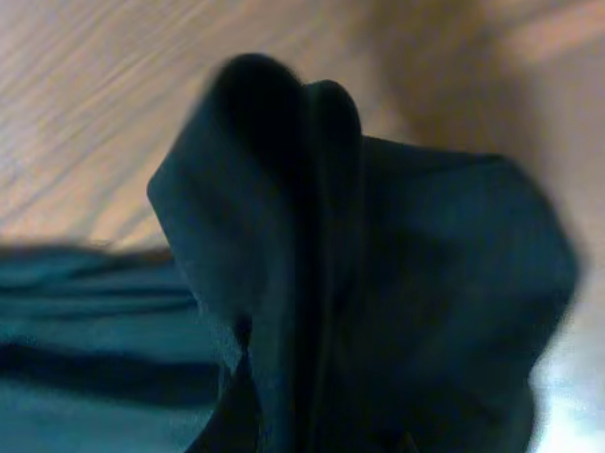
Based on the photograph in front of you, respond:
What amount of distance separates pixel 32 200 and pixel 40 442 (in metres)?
0.17

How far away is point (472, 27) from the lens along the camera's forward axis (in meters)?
0.19

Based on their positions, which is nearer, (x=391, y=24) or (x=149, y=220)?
(x=391, y=24)

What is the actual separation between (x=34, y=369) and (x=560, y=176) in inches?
13.17

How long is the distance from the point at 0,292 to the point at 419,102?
11.65 inches

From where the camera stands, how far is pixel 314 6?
204mm

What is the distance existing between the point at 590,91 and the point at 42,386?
1.160 feet

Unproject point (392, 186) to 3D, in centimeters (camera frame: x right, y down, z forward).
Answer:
(4.3, -1.9, 21.2)

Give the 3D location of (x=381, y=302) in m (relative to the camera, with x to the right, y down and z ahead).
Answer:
(0.040, 0.038, 0.222)

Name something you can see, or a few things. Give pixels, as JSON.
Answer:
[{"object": "pants", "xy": [336, 251]}]

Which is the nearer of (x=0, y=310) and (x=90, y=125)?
(x=90, y=125)

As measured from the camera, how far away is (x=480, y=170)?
20.3 cm

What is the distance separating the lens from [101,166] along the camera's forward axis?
0.833 ft

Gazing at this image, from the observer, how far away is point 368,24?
20.1 centimetres

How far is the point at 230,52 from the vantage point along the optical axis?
8.63 inches

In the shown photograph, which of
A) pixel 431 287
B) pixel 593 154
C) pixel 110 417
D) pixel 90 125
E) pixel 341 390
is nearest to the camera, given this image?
pixel 341 390

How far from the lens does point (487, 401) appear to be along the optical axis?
0.744ft

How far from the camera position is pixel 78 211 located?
0.871 ft
